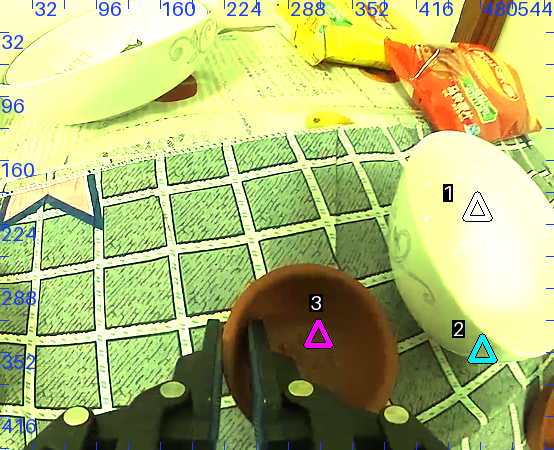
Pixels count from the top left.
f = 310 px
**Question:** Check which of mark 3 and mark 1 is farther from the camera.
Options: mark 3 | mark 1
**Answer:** mark 1

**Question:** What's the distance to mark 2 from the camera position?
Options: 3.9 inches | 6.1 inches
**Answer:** 3.9 inches

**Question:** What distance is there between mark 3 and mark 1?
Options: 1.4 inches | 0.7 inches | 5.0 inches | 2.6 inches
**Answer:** 5.0 inches

